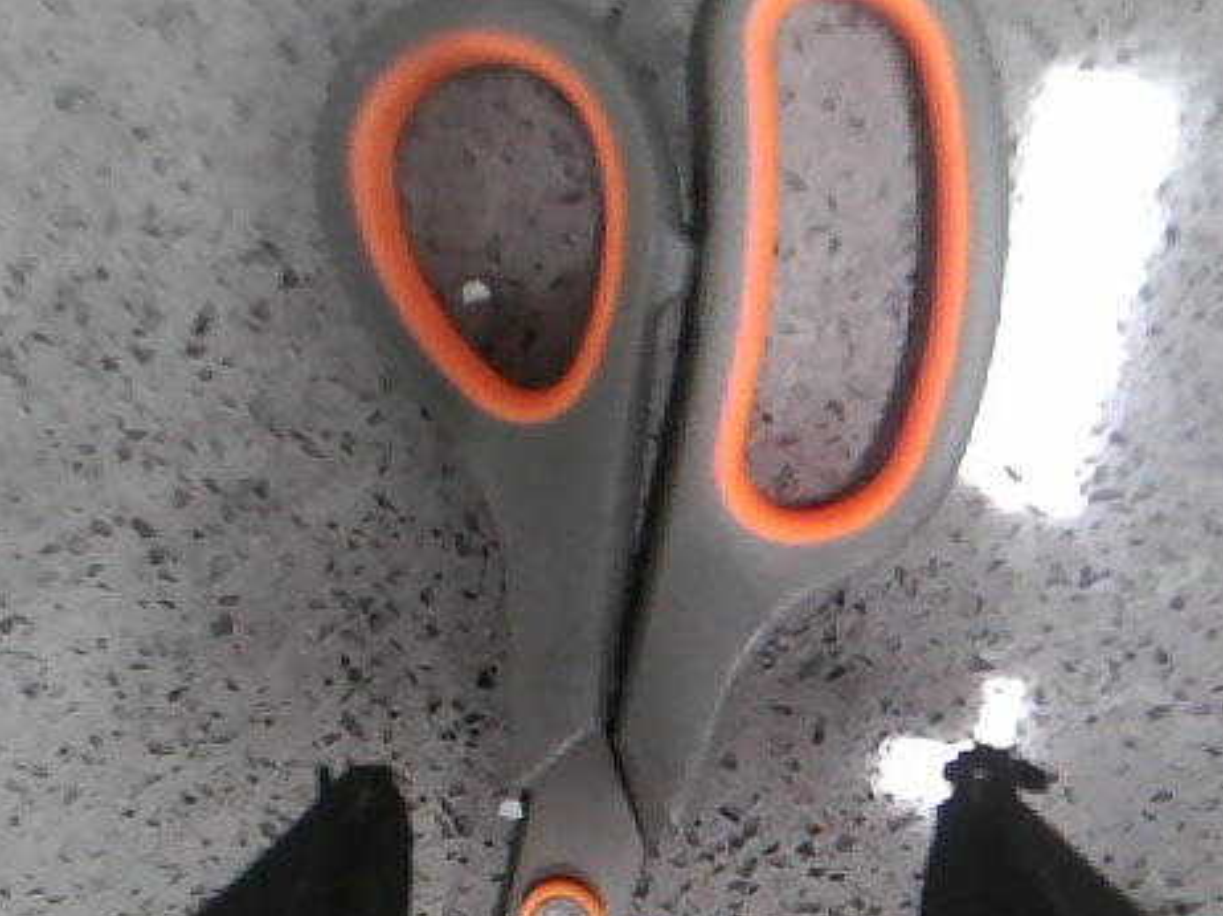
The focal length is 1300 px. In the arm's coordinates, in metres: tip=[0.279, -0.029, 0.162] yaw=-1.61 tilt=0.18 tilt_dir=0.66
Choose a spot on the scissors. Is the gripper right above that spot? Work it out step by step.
Scissors: pixel (570, 528)
Spot straight below the gripper: (703, 704)
Offset right in the picture: about -0.017 m
Offset up in the picture: about 0.020 m
Picture right, in the arm's axes = (cos(yaw), sin(yaw)) = (cos(-1.61), sin(-1.61)) = (-0.039, -0.999)
Picture up, in the arm's axes = (-sin(yaw), cos(yaw)) = (0.999, -0.039)
Move = offset right * picture right + offset up * picture up = -0.017 * (-0.039, -0.999) + 0.020 * (0.999, -0.039) = (0.021, 0.016) m
Goal = tip + move = (0.279, -0.029) + (0.021, 0.016) = (0.300, -0.013) m
Length of the move = sqrt(0.021^2 + 0.016^2) = 0.026 m
Lined up (within 0.02 m)? 0.026 >= 0.02, so no
